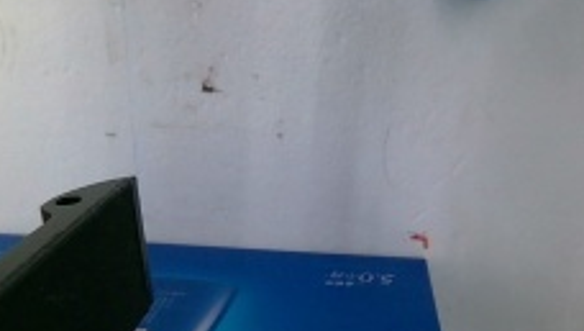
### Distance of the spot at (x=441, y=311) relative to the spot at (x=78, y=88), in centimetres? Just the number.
22.6

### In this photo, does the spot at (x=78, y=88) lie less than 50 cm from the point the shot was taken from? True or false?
True.

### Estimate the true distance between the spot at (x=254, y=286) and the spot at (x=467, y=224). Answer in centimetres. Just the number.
11.6

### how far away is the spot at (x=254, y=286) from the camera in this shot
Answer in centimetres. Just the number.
26.3

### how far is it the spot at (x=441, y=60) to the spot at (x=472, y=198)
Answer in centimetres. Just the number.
7.4

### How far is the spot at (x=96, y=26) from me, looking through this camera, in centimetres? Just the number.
28.9

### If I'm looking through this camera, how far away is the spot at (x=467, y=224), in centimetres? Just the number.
28.8

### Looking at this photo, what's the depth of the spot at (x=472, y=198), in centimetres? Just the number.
28.4

